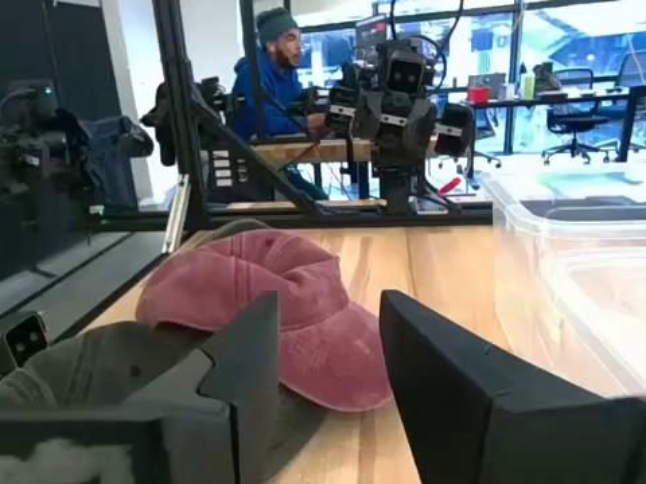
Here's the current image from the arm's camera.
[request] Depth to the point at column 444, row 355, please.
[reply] about 7.2 centimeters
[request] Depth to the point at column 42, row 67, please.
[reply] about 273.8 centimeters
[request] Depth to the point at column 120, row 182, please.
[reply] about 86.2 centimeters
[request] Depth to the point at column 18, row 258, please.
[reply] about 267.3 centimeters
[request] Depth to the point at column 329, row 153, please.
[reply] about 177.9 centimeters
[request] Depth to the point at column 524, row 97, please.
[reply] about 358.8 centimeters
